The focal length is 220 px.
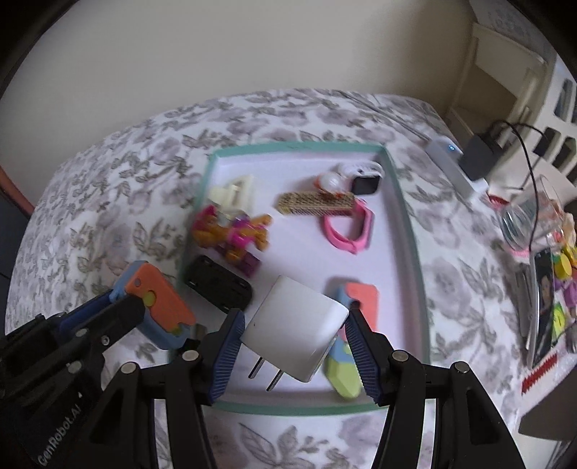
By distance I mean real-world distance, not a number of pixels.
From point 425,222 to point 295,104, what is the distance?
1.025ft

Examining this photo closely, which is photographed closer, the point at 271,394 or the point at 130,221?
the point at 271,394

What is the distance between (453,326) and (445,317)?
0.015 m

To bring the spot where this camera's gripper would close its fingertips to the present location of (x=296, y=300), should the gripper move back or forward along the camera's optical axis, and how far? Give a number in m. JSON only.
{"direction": "back", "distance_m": 0.023}

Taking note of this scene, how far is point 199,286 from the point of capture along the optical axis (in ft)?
0.625

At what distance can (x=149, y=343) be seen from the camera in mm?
194

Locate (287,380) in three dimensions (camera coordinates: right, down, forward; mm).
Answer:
(-4, 112, 176)

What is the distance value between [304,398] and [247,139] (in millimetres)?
351

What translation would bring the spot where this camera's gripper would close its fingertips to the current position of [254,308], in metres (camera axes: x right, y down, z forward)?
(-0.037, 0.015, 0.075)

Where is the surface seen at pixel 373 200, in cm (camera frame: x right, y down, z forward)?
(9.6, -6.5, 24.8)

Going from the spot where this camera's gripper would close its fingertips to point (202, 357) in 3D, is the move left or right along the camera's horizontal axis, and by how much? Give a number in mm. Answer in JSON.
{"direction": "left", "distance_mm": 36}

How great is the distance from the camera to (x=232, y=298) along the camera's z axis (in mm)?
185

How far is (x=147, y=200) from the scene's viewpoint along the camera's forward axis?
0.918 feet

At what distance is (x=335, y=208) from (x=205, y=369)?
17.9 centimetres

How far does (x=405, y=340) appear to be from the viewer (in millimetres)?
181

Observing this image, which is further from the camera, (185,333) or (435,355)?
(435,355)

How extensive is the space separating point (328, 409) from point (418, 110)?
0.534 m

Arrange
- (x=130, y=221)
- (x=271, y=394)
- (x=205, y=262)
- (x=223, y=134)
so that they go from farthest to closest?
(x=223, y=134) > (x=130, y=221) > (x=205, y=262) > (x=271, y=394)

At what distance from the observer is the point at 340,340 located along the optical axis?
170mm

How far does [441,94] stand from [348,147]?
409mm

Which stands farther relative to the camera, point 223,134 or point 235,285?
point 223,134

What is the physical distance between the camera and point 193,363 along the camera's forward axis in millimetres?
70

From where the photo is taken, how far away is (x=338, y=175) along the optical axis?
18.6 cm

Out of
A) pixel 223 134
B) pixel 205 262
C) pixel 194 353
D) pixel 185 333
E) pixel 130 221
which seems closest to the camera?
pixel 194 353

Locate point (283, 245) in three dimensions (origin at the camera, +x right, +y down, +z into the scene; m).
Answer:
(-0.009, -0.009, 0.230)

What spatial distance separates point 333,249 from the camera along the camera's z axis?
8.83 inches

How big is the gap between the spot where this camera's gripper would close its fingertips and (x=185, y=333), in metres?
0.090
